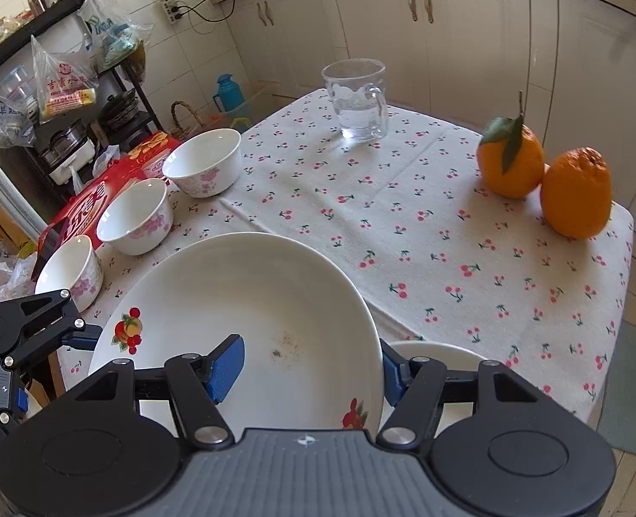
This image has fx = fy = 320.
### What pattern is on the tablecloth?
It has a pattern of small red cherries.

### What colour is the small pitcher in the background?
The pitcher is blue.

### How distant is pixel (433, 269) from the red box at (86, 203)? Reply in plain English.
approx 0.695m

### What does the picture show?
A robot gripper holds a white plate over a kitchen table set with small bowls, a glass mug and two oranges.

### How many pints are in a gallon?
Eight pints

